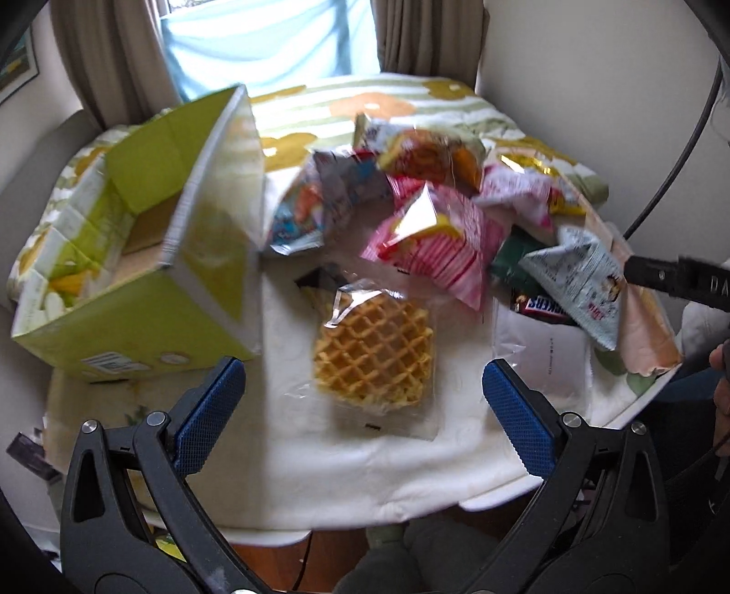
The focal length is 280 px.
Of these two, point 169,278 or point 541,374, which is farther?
point 541,374

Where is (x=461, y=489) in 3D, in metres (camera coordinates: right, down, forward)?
(0.059, 0.128, 0.131)

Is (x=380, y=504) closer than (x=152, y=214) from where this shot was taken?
Yes

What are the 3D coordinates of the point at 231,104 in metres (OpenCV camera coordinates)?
(-0.132, -0.175, 0.213)

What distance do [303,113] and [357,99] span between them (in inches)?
7.98

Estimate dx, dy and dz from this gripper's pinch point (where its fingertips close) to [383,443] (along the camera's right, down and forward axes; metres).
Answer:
(0.012, 0.069, 0.028)

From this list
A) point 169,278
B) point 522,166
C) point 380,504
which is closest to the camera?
point 169,278

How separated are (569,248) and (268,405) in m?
0.258

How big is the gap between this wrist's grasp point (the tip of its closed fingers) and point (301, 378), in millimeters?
82

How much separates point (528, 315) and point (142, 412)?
0.324 metres

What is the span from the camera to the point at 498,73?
865mm

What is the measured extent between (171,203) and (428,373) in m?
0.389

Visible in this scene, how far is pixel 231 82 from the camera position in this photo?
1.022 m

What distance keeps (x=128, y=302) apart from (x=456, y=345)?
0.213 metres

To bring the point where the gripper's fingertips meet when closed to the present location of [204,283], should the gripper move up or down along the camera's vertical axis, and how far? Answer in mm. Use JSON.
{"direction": "up", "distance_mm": 34}

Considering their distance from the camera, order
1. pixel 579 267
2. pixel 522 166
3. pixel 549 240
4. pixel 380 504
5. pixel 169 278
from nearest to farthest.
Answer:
pixel 169 278 < pixel 380 504 < pixel 579 267 < pixel 549 240 < pixel 522 166

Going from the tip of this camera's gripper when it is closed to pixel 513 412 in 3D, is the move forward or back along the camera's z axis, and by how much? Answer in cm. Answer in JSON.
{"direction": "back", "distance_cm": 5.2}

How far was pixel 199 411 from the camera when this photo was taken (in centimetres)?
6.8

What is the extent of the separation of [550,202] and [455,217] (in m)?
0.136

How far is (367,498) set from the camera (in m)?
0.138

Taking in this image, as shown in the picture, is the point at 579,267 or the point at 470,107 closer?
the point at 579,267

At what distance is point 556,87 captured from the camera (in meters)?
0.590

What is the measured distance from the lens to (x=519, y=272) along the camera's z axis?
20.0 centimetres

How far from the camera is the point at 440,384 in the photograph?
180 mm

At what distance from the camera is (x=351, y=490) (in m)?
0.142

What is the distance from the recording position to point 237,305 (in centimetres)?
18.8

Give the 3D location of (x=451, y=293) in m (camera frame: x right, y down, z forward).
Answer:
(0.068, 0.009, 0.215)
